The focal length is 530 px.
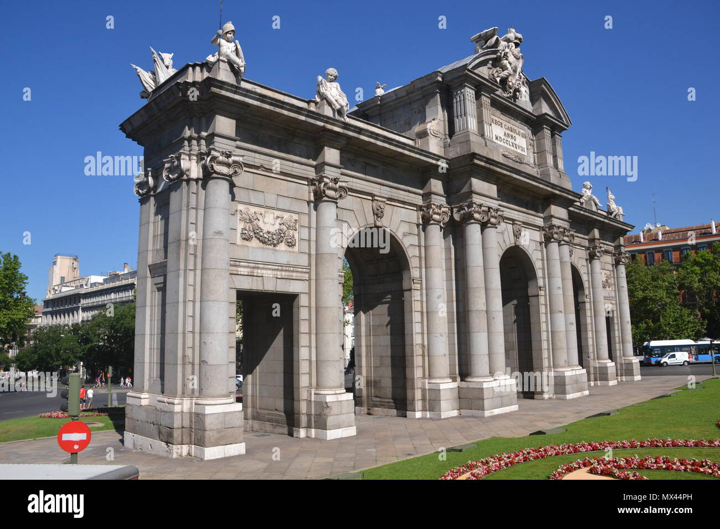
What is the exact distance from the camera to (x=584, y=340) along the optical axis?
3606 centimetres

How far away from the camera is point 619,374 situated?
39.2 meters

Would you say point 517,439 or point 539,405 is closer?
point 517,439

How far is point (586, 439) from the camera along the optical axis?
14391 mm

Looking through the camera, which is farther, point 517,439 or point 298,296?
point 298,296

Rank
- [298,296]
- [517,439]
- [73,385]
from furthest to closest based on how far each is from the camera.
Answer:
1. [298,296]
2. [517,439]
3. [73,385]

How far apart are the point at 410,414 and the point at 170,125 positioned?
47.9ft

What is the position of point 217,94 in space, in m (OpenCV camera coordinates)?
(-4.34, -5.17, 16.16)

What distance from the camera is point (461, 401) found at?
23.0 meters

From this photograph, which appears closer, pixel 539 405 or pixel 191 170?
pixel 191 170

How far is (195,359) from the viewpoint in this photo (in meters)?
15.9

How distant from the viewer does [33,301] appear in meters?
61.8

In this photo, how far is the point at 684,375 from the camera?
4212cm

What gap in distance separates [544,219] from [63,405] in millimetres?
24861

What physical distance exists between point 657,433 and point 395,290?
38.7 feet

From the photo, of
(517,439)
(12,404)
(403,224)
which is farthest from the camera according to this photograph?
(12,404)

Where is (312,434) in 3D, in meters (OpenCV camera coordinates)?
(-1.61, 5.78, 17.98)

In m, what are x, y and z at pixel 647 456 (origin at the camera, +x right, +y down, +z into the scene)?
(6.22, 4.17, 11.48)

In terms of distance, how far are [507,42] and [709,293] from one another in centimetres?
5993

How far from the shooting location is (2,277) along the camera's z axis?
5666cm

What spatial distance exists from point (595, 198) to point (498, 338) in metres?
19.6

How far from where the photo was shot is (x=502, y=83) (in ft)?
92.6

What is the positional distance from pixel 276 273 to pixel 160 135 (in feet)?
20.6
